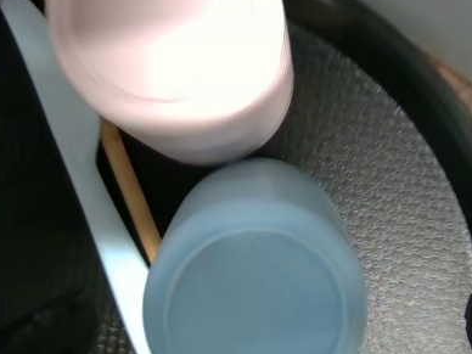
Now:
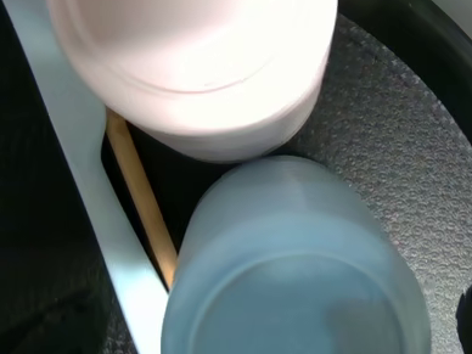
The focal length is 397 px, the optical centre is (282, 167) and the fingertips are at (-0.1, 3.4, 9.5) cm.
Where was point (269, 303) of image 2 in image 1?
[233, 268]
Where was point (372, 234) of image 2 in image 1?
[320, 217]
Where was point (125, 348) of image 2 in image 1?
[118, 334]
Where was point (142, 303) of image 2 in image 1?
[129, 278]
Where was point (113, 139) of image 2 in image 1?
[107, 145]
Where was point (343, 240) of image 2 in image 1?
[292, 219]
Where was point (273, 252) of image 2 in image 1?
[237, 228]
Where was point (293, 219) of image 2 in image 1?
[257, 204]
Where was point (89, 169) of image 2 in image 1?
[85, 171]
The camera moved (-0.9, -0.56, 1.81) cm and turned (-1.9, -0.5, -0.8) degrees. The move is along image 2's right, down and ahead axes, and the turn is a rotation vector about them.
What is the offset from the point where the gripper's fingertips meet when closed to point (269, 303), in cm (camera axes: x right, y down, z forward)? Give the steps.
In image 1: (233, 268)
Lens distortion: small
With the camera's turn undone = (233, 268) rotated by (1.9, 0.5, 0.8) degrees = (236, 253)
Parallax in y = 253 - 303 = -50 px
Pixels from centre = 253 - 167 = 86 px
Depth = (focal length × move down - pixels from centre × move ahead) / parallax = (397 × (-0.56) - 86 × 1.81) / (-50) = (-222.32 - 155.66) / (-50) = -377.98 / (-50) = 7.6 cm
Right of the camera = (x - centre x) × depth / focal length = (269 - 282) × 7.6 / 397 = -0.2 cm
Down from the camera = (y - centre y) × depth / focal length = (303 - 167) × 7.6 / 397 = 2.6 cm
Offset = (right, down, depth) - fingertips = (-0.2, 2.6, 7.6) - (-0.1, 3.4, 9.5) = (-0.1, -0.8, -1.9) cm
Would the fingertips close on that exact spot? maybe
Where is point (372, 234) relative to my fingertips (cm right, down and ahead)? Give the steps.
In image 1: (320, 217)
Lens distortion: small
With the camera's turn undone = (320, 217) rotated by (1.9, 0.5, 0.8) degrees = (323, 204)
Parallax in x = 323 - 372 = -49 px
Pixels from centre = 323 - 282 = 41 px
Depth = (focal length × move right - pixels from centre × move ahead) / parallax = (397 × (-0.9) - 41 × 1.81) / (-49) = (-357.3 - 74.21) / (-49) = -431.51 / (-49) = 8.8 cm
Right of the camera = (x - centre x) × depth / focal length = (372 - 282) × 8.8 / 397 = 2.0 cm
Down from the camera = (y - centre y) × depth / focal length = (234 - 167) × 8.8 / 397 = 1.5 cm
Offset = (right, down, depth) - fingertips = (2.0, 1.5, 8.8) - (-0.1, 3.4, 9.5) = (2.1, -1.9, -0.7) cm
Would the fingertips close on that exact spot? no
